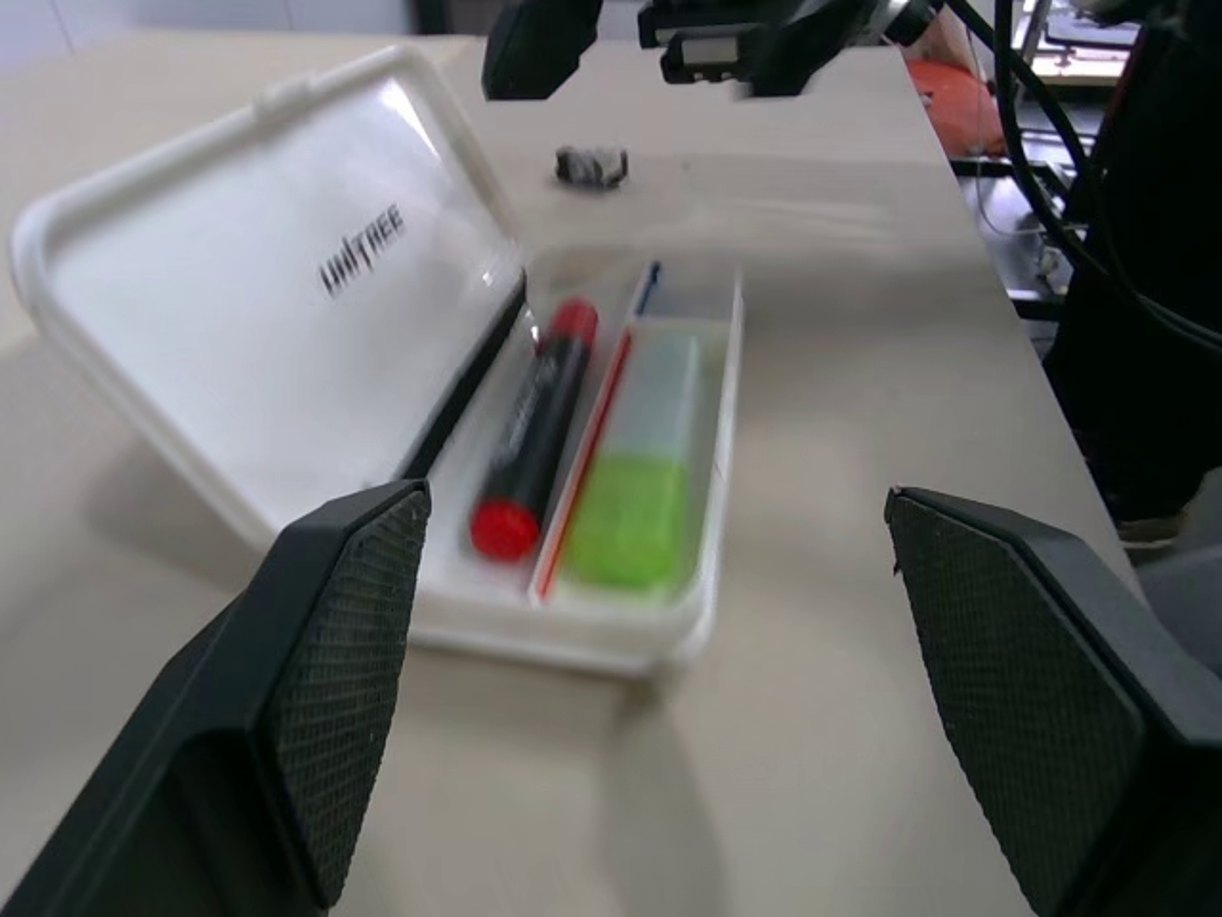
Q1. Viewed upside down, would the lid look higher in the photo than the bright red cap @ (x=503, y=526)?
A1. no

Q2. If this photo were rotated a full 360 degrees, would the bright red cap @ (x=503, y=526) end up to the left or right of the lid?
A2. right

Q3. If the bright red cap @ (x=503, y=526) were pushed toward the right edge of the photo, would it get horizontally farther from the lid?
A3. yes

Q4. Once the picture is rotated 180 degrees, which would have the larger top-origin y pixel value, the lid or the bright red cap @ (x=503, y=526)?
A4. the lid

